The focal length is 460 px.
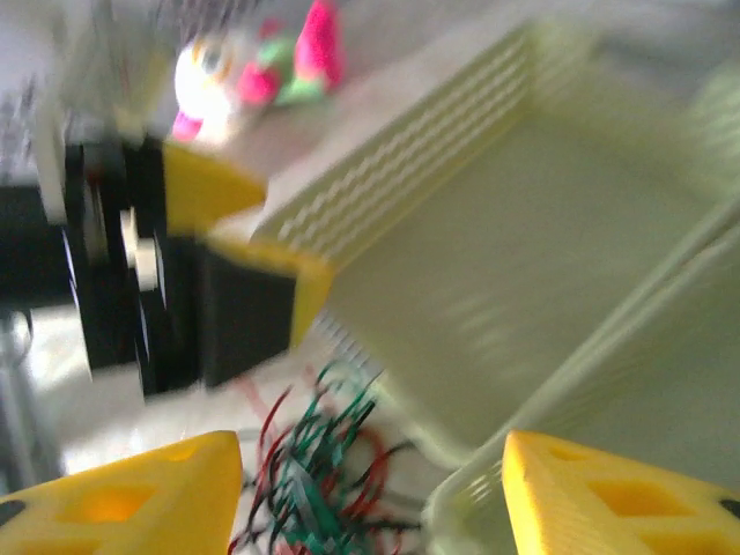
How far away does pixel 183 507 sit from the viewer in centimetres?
6.6

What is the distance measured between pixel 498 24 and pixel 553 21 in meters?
0.168

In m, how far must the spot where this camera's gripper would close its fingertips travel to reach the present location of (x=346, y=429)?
0.215

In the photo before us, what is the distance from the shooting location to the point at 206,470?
75mm

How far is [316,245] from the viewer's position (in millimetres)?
349

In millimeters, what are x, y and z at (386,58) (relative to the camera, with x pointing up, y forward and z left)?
(263, 532, -19)

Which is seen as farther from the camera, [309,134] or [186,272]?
[309,134]

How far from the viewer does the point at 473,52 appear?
1.624 feet

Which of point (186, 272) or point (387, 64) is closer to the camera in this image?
point (186, 272)

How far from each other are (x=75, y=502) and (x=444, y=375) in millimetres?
259

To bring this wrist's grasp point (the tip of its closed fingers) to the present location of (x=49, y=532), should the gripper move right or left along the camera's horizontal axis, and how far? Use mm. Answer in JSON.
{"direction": "left", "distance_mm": 42}

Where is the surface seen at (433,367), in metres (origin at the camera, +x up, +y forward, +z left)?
(-0.058, 0.310, -0.043)

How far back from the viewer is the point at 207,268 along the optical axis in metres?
0.148

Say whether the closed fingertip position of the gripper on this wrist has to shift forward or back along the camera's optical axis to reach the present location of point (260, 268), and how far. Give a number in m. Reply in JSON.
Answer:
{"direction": "forward", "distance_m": 0.066}

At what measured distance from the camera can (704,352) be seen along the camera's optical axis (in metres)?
0.267

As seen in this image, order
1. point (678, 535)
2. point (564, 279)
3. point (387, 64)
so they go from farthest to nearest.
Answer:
point (387, 64) → point (564, 279) → point (678, 535)

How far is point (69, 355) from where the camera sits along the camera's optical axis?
405 mm

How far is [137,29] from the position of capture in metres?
0.148

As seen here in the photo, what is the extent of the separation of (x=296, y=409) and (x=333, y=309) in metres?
0.081

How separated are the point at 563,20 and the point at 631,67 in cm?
6.6

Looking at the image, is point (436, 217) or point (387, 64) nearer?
point (436, 217)

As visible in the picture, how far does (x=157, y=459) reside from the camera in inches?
3.02

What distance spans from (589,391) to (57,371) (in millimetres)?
425

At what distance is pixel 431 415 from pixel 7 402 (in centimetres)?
37.0

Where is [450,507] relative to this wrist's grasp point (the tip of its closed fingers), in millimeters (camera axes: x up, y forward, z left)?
(-58, 94, -33)

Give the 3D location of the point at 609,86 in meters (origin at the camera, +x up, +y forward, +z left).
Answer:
(0.160, 0.368, -0.196)

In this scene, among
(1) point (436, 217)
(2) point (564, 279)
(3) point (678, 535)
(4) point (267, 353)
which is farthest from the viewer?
(1) point (436, 217)
